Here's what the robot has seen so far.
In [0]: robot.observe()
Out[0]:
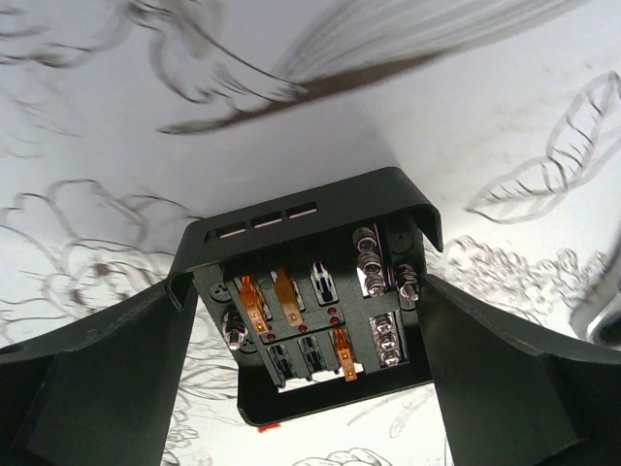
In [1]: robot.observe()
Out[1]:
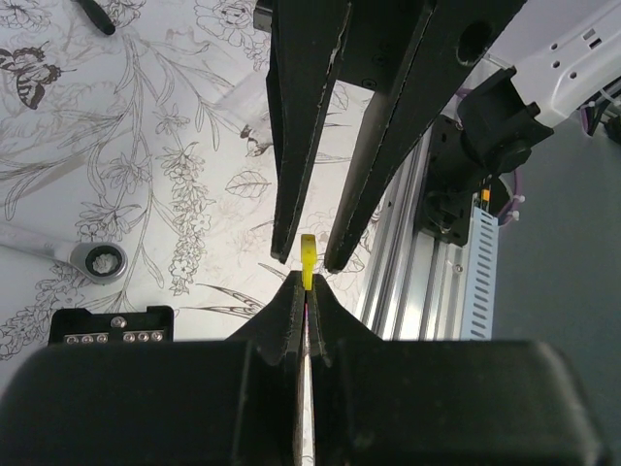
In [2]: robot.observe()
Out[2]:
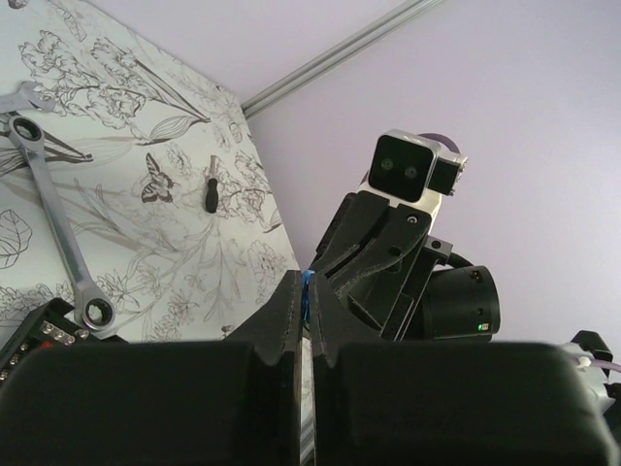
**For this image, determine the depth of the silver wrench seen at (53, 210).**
14.8 inches

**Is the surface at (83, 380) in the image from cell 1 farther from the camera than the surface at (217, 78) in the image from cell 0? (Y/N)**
N

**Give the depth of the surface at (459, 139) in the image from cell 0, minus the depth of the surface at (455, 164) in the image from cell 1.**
-12.6 inches

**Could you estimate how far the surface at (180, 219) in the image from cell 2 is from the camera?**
21.7 inches

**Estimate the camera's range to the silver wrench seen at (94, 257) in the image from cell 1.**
13.0 inches

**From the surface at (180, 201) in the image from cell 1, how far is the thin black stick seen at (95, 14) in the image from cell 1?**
9.7 inches

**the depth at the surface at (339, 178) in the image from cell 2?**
34.5 inches

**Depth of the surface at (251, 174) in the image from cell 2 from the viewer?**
32.4 inches

